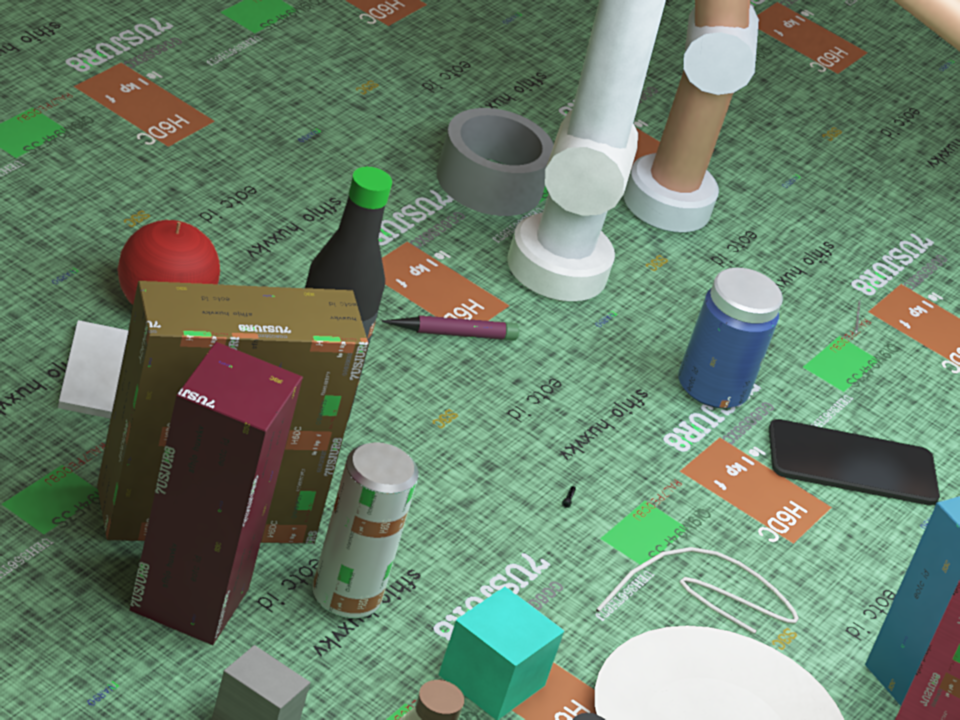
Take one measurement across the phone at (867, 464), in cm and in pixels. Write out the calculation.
Actual size ≈ 14.4 cm
Endpoints: (770, 445), (936, 478)
Size in the image = √((936 - 770)² + (478 - 445)²) = 169 px
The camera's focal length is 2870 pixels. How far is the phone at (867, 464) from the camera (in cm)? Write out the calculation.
Depth = focal length · actual size / size in the image = 2870 · 14.4 / 169 = 244.5 cm
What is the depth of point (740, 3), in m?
2.480
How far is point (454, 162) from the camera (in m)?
2.552
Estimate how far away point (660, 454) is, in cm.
235.5
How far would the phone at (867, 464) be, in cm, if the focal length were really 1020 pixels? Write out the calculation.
Depth = focal length · actual size / size in the image = 1020 · 14.4 / 169 = 86.9 cm
